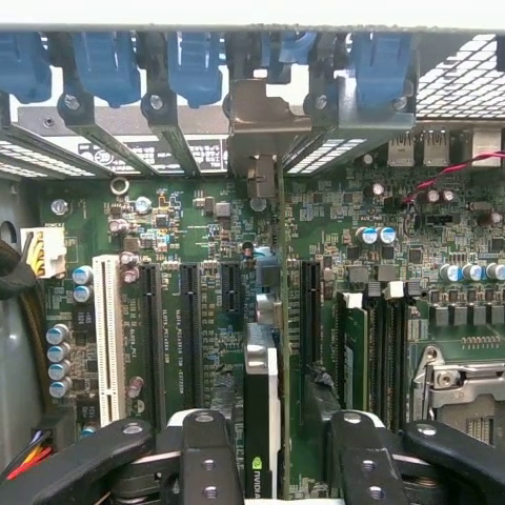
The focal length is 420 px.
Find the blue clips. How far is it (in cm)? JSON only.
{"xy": [195, 64], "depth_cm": 9.0}
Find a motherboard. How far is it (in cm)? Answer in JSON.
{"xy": [419, 231], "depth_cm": 21.8}
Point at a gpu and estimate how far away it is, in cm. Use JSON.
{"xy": [262, 399], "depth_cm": 14.5}
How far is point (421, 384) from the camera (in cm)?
22.2
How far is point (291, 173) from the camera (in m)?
0.193
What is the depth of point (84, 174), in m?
0.190
